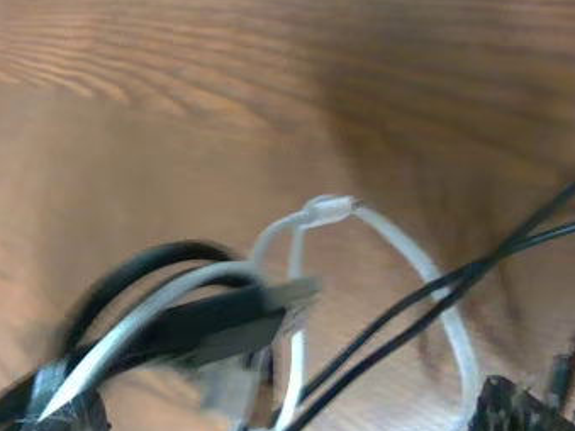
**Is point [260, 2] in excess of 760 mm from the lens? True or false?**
False.

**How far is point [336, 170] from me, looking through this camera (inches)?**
12.5

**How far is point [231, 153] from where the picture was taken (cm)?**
37.2

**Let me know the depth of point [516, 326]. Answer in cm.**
23.6

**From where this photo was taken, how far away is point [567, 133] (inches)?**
9.8

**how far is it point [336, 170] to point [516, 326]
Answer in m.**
0.130

